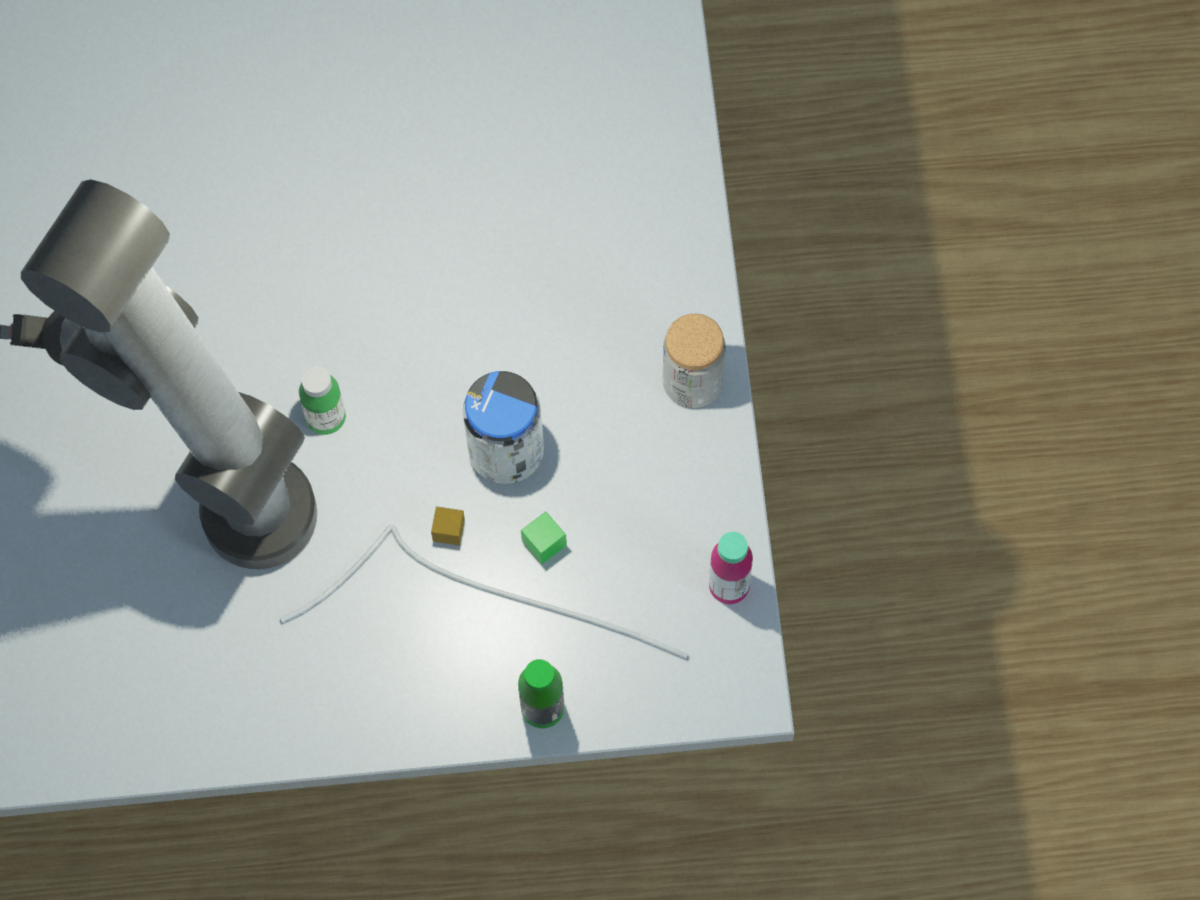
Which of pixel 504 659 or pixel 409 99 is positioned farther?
pixel 409 99

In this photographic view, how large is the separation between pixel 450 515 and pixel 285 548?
177mm

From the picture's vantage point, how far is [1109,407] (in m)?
3.95

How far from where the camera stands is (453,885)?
3707 mm

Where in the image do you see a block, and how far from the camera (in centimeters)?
(543,537), 297.4 centimeters

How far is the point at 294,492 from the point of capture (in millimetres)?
2995

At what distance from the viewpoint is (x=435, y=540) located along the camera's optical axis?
3.00m

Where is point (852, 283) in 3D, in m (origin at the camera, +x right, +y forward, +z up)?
(0.361, 4.024, 0.238)

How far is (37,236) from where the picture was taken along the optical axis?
3.15m

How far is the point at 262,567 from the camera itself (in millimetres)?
2992

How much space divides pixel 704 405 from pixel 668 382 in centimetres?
5.5

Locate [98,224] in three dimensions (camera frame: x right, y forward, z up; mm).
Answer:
(-443, 2489, 199)

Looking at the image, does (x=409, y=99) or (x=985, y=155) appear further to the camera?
(x=985, y=155)

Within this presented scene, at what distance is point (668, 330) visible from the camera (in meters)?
2.97

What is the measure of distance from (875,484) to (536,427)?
1.07 m

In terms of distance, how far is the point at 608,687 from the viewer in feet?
9.67

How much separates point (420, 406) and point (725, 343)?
34.5 cm

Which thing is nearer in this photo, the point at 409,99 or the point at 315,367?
the point at 315,367
